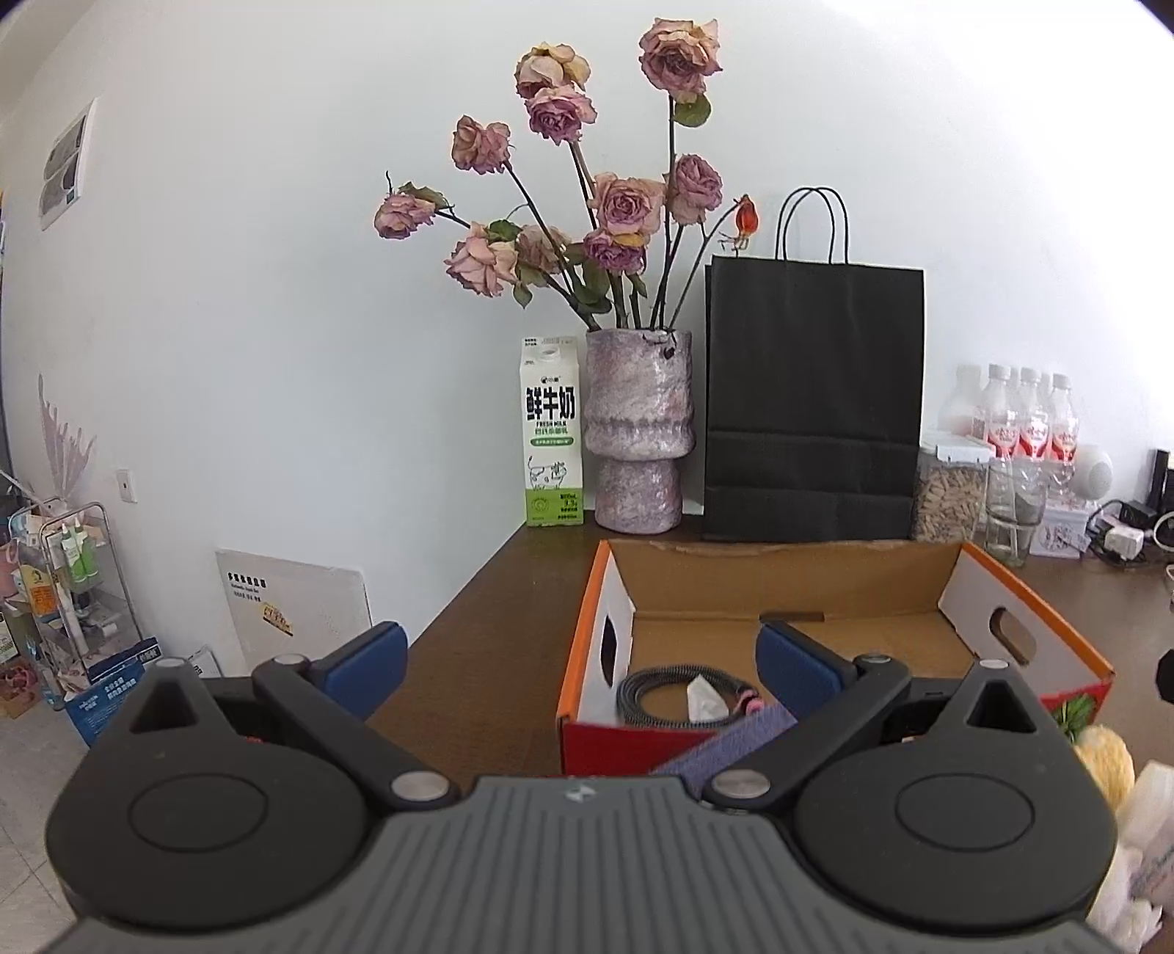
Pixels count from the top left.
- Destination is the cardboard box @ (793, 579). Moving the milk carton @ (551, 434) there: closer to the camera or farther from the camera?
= closer
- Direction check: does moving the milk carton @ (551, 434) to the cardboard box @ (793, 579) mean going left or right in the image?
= right
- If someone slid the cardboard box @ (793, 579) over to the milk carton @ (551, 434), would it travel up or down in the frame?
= up
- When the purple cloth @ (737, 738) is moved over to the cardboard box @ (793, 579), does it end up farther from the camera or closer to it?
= farther
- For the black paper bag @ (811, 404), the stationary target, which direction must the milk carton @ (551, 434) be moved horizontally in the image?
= right
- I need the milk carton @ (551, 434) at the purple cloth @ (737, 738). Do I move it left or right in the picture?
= right
